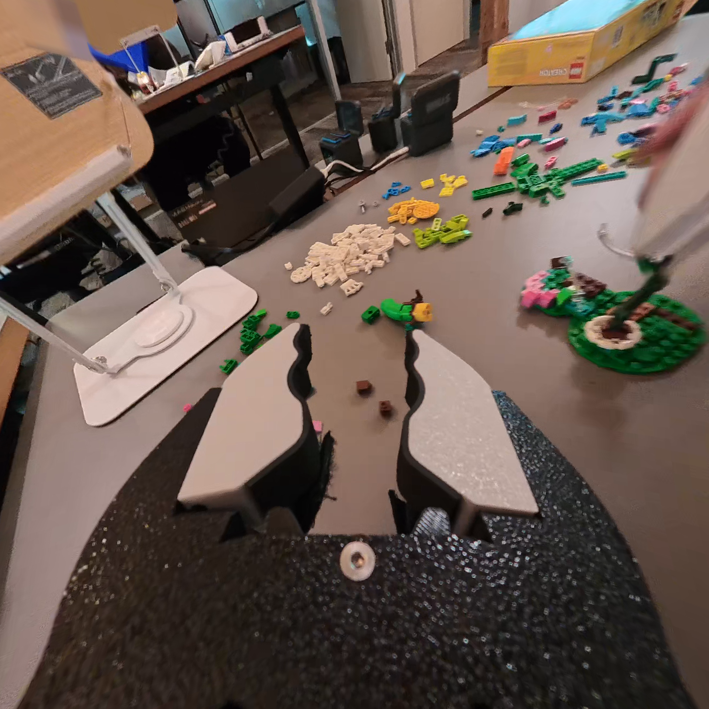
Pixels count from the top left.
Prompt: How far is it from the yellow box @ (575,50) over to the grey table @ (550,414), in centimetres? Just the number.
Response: 62.7

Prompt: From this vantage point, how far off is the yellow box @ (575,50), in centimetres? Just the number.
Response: 46.9

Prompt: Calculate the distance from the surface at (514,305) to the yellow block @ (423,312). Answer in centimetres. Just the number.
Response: 8.0

